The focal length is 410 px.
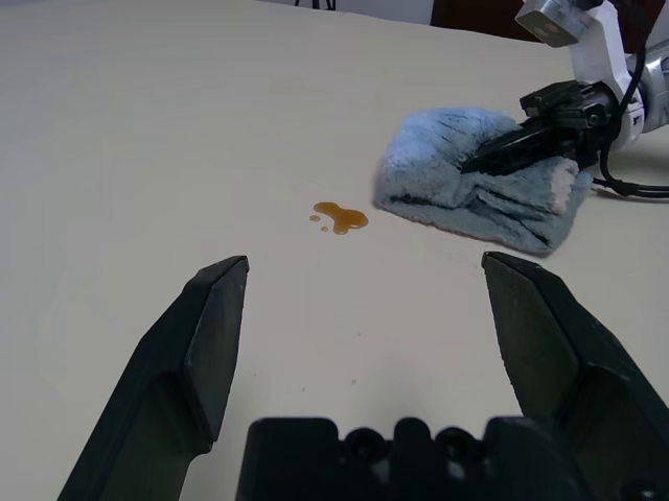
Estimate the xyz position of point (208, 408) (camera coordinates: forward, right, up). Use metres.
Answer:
(0.088, -0.027, -0.034)

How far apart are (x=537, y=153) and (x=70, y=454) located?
34.5 cm

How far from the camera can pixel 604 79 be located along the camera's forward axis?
315 millimetres

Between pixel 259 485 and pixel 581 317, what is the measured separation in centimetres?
7.3

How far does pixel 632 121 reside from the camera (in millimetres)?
322

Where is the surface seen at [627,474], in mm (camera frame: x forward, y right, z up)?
(69, 50, -38)

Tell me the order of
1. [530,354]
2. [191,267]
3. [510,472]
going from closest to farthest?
1. [510,472]
2. [530,354]
3. [191,267]

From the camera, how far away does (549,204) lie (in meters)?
0.29

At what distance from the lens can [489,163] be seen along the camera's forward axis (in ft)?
1.03

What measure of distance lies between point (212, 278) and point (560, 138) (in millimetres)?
312

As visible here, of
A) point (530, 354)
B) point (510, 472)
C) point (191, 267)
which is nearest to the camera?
point (510, 472)

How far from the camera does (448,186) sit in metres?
0.31

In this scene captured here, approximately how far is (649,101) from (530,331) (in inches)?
13.14

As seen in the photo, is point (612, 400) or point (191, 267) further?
point (191, 267)

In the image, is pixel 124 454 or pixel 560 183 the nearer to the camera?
pixel 124 454

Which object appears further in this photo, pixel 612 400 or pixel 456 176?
pixel 456 176

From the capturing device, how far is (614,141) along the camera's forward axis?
33.5 cm

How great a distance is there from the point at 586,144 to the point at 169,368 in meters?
0.35

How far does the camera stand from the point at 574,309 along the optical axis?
91 millimetres

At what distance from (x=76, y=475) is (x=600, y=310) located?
0.922ft

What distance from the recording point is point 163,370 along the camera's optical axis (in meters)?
0.08

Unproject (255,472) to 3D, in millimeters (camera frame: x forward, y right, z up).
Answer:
(62, -12, -34)

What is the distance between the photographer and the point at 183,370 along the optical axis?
8.0 cm
